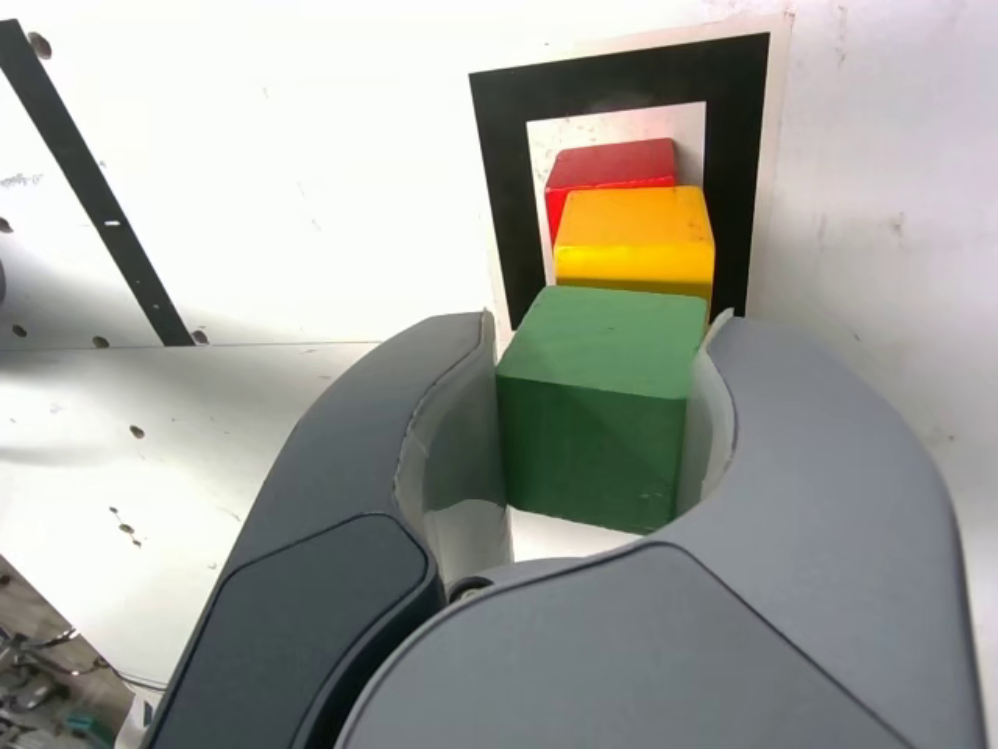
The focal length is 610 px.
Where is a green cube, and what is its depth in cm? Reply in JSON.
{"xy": [594, 367], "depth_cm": 11.5}
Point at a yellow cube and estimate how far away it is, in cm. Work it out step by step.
Pixel: (635, 241)
Opposite edges: (560, 227), (713, 245)
Apparent size = √((713 - 560)² + (245 - 227)²) = 154 px
Real size ≈ 4.0 cm
Depth = focal length × real size / apparent size = 610 × 4.0 / 154 = 15.8 cm
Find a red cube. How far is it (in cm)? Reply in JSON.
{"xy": [643, 163], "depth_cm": 19.5}
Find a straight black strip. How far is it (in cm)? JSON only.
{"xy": [95, 191], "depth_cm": 26.9}
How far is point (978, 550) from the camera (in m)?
0.293
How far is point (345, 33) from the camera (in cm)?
21.0
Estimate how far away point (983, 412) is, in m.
0.249
